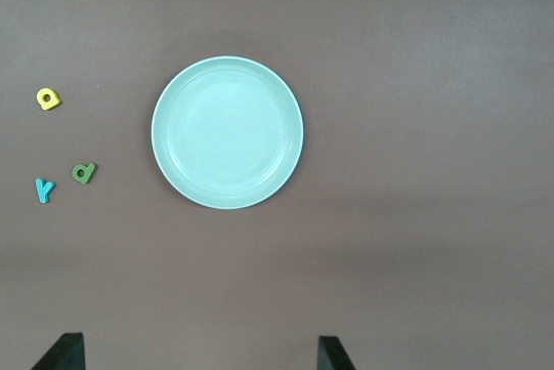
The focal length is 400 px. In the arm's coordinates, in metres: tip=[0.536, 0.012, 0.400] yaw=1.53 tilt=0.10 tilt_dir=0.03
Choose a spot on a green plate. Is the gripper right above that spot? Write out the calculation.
Green plate: pixel (228, 133)
Going straight down, the gripper lands at: (218, 183)
Error right in the picture ≈ 0.015 m
Error up in the picture ≈ 0.068 m
Picture right, in the arm's axes = (cos(yaw), sin(yaw)) = (cos(1.53), sin(1.53)) = (0.041, 0.999)
Picture up, in the arm's axes = (-sin(yaw), cos(yaw)) = (-0.999, 0.041)
Move = error right × picture right + error up × picture up = 0.015 × (0.041, 0.999) + 0.068 × (-0.999, 0.041) = (-0.067, 0.018) m
Goal = tip + move = (0.536, 0.012) + (-0.067, 0.018) = (0.469, 0.030) m
Length of the move = √((-0.067)² + 0.018²) = 0.069 m
Lined up (within 0.02 m)? 0.069 ≥ 0.02, so no
